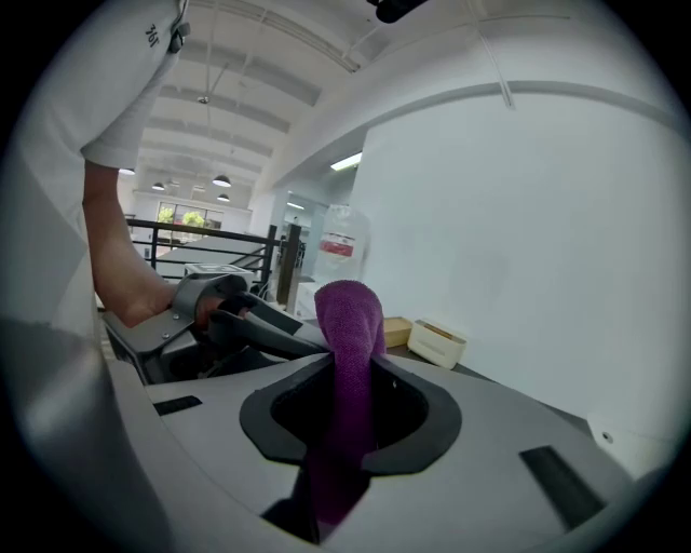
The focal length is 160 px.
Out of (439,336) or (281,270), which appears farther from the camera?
(281,270)

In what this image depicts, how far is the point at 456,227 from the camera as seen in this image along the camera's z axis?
2.064 feet

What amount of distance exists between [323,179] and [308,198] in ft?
2.17

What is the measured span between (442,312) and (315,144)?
225.3cm

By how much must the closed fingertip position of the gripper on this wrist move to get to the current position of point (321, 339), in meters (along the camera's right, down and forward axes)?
(-0.015, -0.006, 0.005)

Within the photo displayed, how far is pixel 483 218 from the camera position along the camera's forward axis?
0.54 metres

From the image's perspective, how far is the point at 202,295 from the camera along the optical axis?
104mm

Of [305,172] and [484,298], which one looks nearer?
[484,298]

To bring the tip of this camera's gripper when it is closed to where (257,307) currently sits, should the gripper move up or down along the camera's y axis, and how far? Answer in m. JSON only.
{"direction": "up", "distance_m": 0.027}

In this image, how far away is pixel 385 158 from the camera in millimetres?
939

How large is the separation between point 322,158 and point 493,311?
89.42 inches

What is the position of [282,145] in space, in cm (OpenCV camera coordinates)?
(-170.0, -313.8, 317.0)

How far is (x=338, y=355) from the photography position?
0.315 feet

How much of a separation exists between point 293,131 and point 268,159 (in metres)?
1.73

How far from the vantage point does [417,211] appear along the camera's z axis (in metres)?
0.77

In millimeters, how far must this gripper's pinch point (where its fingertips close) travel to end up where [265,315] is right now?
63

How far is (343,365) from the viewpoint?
0.09 m

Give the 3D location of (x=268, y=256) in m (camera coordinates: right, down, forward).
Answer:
(-1.482, -0.313, 2.679)

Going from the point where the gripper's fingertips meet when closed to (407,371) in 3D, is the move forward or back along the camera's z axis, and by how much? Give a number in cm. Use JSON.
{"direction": "back", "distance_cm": 2.9}

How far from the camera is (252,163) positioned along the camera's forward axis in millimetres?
4006

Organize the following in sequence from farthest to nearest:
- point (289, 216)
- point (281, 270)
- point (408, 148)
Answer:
point (289, 216)
point (281, 270)
point (408, 148)

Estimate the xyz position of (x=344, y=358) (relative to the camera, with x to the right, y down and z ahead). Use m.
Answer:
(-0.005, 0.052, 0.094)

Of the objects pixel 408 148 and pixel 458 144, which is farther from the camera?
pixel 408 148

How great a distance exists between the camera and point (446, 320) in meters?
0.64

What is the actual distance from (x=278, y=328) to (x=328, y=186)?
484.7cm

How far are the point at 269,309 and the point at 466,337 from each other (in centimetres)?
72.4

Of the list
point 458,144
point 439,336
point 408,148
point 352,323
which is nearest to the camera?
point 352,323
